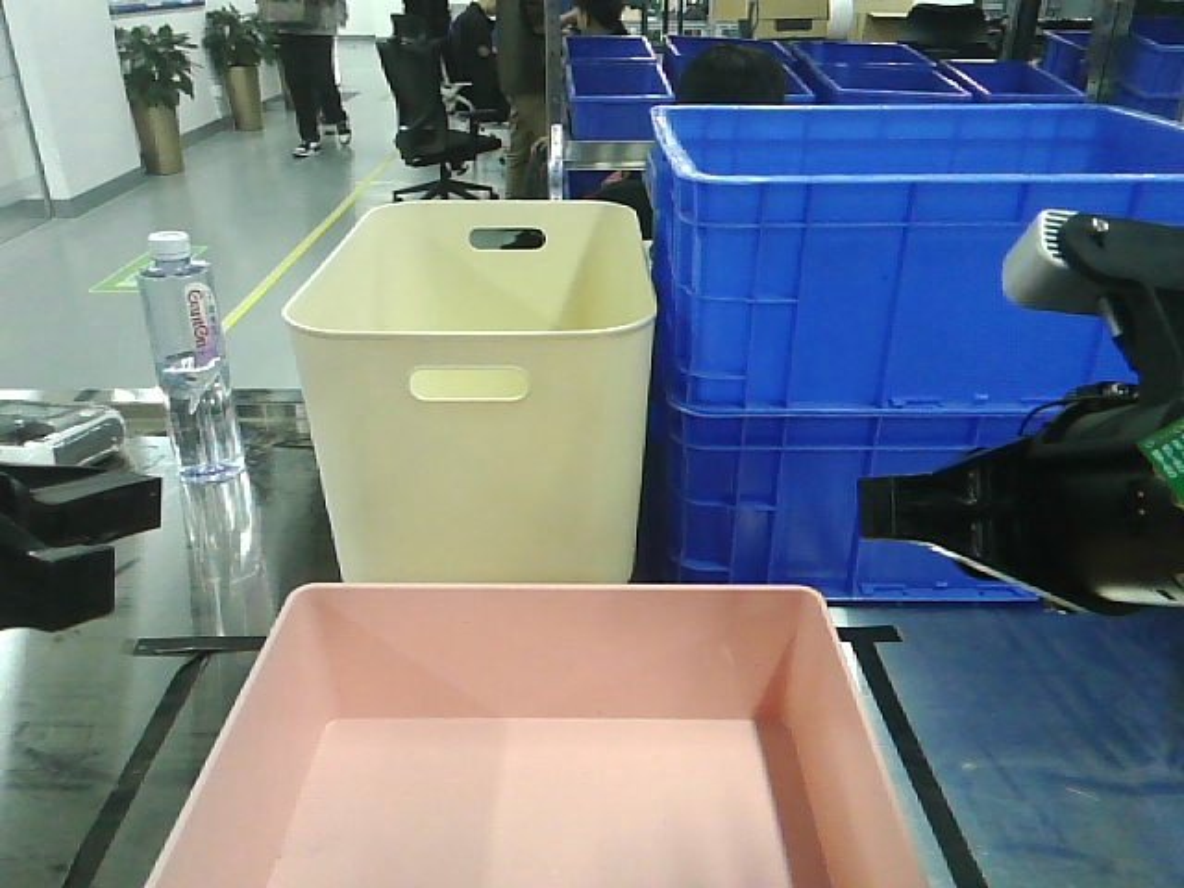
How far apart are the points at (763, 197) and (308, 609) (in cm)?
37.9
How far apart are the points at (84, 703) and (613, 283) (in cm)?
57.7
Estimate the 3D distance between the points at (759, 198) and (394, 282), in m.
0.45
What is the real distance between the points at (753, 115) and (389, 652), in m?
0.57
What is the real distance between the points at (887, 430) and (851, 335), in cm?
7.7
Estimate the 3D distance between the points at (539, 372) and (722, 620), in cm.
19.5
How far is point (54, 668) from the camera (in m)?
0.64
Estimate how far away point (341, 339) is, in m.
0.57
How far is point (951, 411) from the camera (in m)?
0.63
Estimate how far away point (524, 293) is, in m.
0.93
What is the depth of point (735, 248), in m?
0.58
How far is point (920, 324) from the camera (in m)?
0.61
